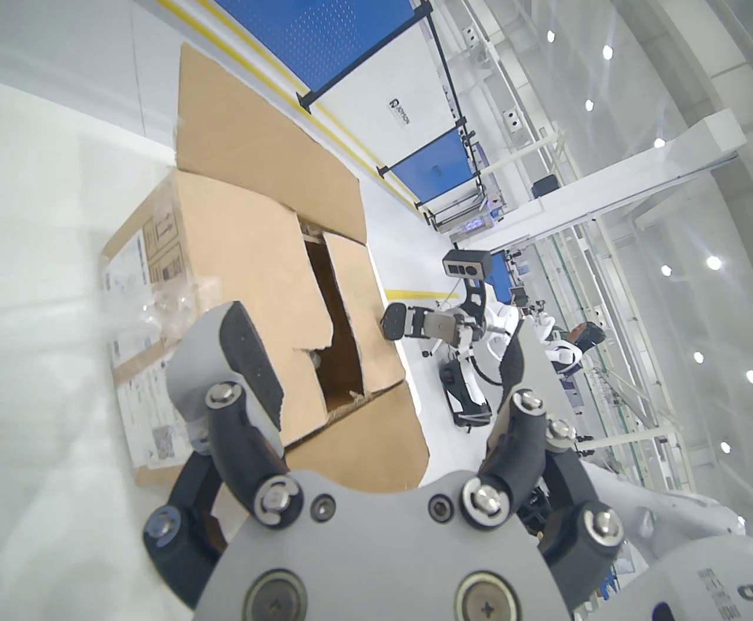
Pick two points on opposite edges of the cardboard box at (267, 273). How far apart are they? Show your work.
True span ≈ 32.4 cm
Endpoints: (120, 312), (366, 248)
Apparent span = √((366 - 120)² + (312 - 248)²) = 254 px
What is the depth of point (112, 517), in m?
0.222
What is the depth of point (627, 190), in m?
4.771
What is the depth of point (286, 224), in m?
0.301
